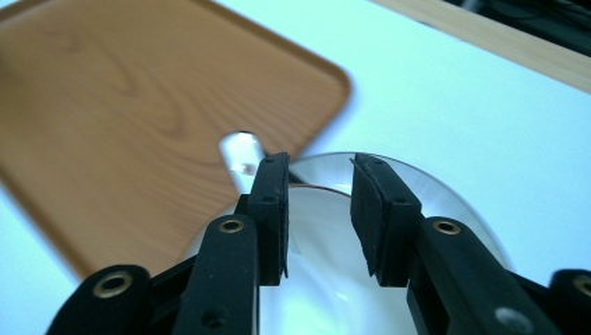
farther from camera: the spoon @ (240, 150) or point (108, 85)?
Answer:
point (108, 85)
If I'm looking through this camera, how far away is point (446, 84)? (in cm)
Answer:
29.2 centimetres
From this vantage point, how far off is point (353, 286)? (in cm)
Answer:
17.7 centimetres
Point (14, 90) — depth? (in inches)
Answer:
11.5 inches
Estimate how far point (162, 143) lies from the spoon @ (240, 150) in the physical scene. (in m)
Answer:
0.138 metres
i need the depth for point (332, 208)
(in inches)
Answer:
6.5 inches
